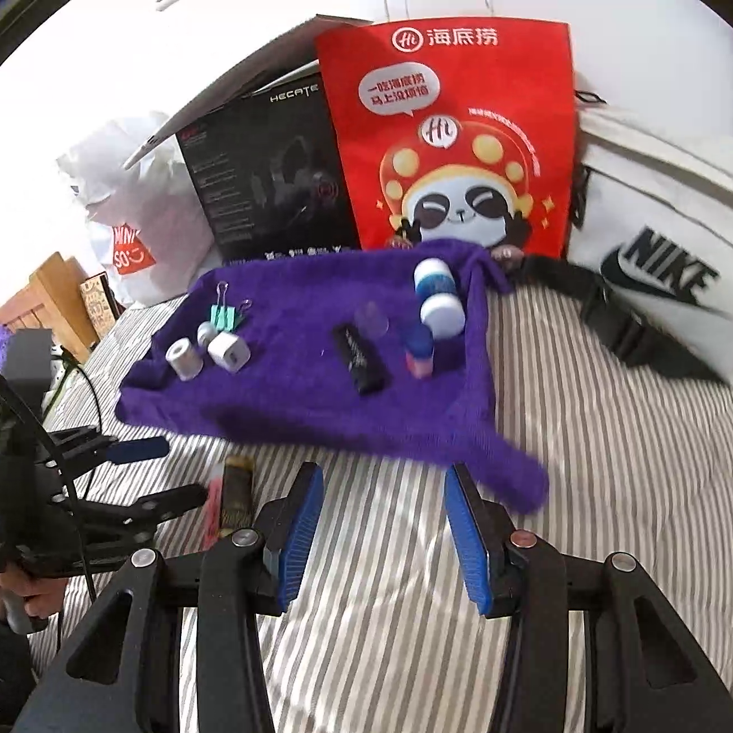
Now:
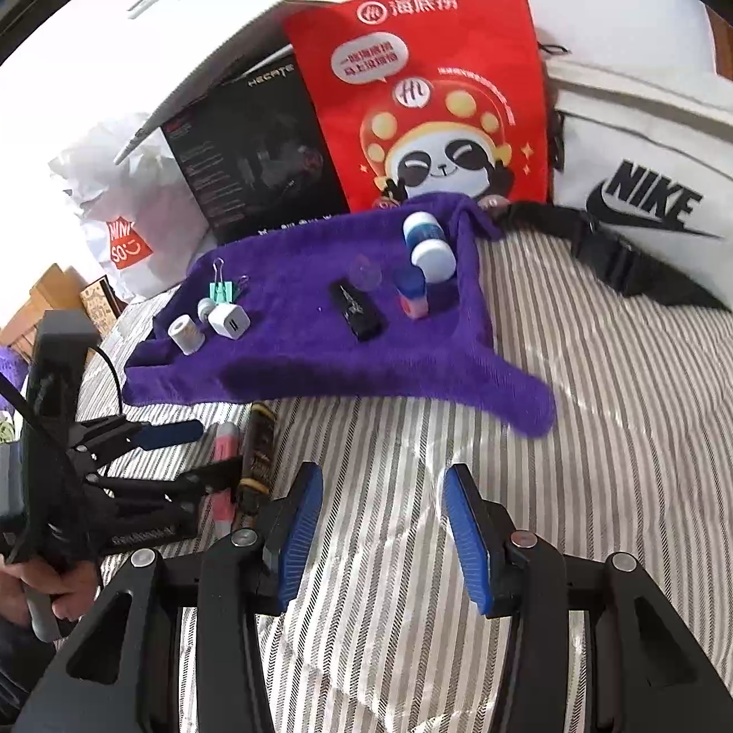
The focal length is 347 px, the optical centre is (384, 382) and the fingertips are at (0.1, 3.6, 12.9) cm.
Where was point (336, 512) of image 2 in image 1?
[327, 569]
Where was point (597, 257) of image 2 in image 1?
[606, 329]
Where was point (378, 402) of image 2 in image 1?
[376, 463]
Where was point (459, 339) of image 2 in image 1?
[461, 410]
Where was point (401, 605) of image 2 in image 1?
[385, 661]
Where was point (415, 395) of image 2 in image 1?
[413, 459]
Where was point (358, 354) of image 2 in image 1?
[358, 409]
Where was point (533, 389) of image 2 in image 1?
[529, 469]
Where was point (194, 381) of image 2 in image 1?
[190, 413]
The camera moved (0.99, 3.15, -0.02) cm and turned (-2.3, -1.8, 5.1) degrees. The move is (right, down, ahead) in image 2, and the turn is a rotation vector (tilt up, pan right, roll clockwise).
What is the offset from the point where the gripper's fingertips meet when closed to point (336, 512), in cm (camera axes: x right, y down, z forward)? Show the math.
Match in image 1: (327, 569)
Lens distortion: too large to triangulate
Depth by eye ≈ 18.9 cm
Right of the camera ≈ -2.8 cm
Down from the camera ≈ 7.5 cm
Offset = (right, down, depth) − fingertips = (-2.8, 7.5, 18.9) − (0.1, 3.6, 12.9) = (-2.9, 3.9, 6.0) cm
Would closing now pinch that exact spot? no
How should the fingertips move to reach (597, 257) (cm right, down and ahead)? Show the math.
Match in image 1: (606, 329)
Lens distortion: too large to triangulate
Depth by eye ≈ 24.1 cm
Right of the camera ≈ 18.1 cm
Down from the camera ≈ -10.6 cm
Offset = (right, down, depth) − fingertips = (18.1, -10.6, 24.1) − (0.1, 3.6, 12.9) = (18.0, -14.2, 11.2) cm
Would closing now pinch that exact spot? no
